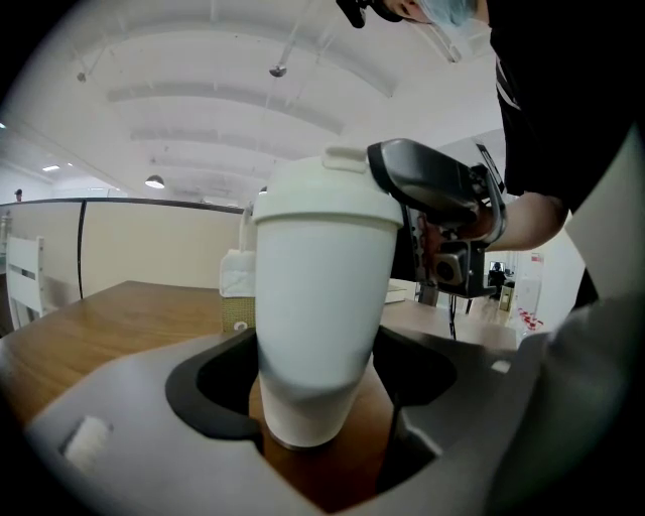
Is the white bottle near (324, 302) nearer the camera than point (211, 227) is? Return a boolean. True
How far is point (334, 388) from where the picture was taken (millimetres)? Approximately 62 mm
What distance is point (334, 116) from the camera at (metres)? Approximately 2.511 m
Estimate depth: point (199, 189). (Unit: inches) Approximately 183.0 in
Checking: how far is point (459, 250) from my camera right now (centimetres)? Approximately 9.6 cm
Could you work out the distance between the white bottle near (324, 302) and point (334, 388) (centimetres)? Approximately 5.0 cm
